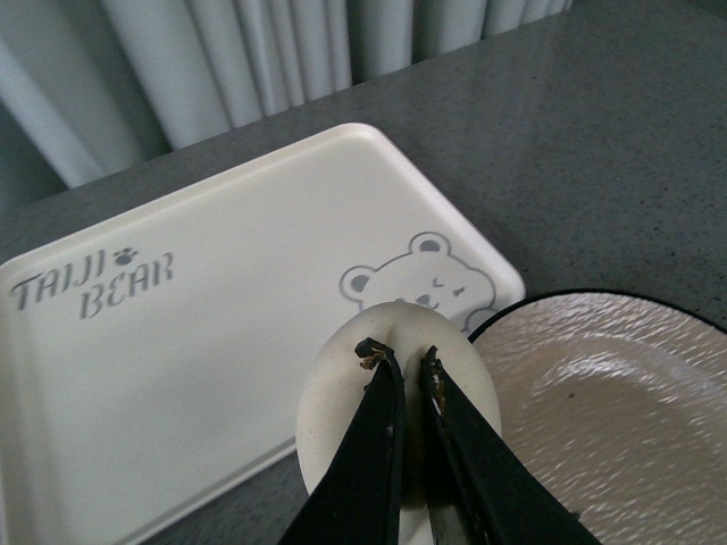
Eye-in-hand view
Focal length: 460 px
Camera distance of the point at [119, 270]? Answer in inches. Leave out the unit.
15.2
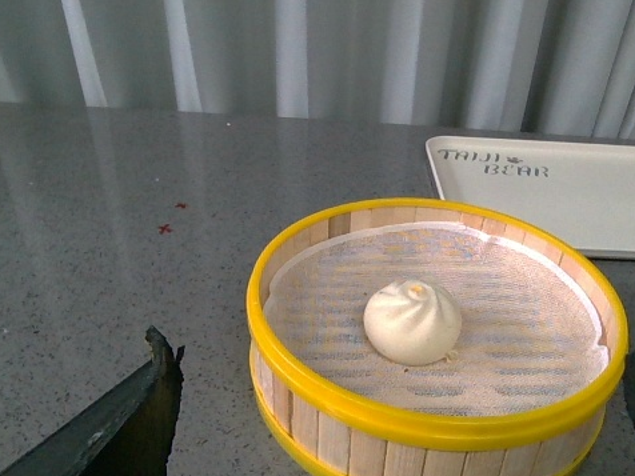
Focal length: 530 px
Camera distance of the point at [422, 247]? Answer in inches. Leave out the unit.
15.9
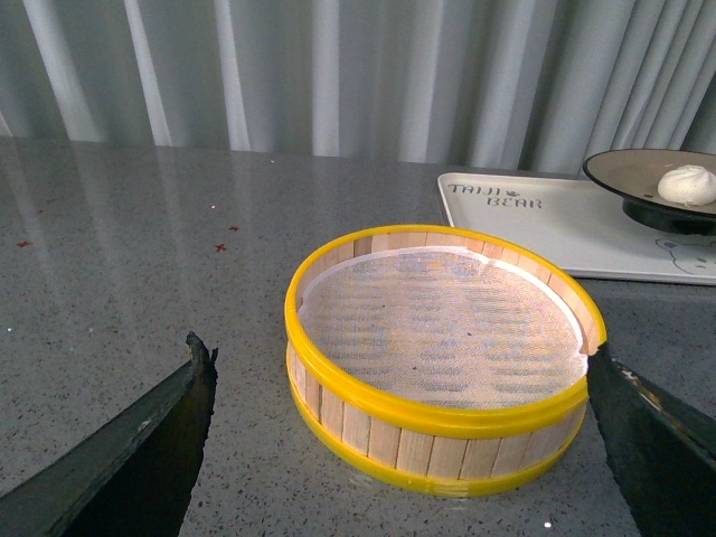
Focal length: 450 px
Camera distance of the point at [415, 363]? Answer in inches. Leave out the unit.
12.4
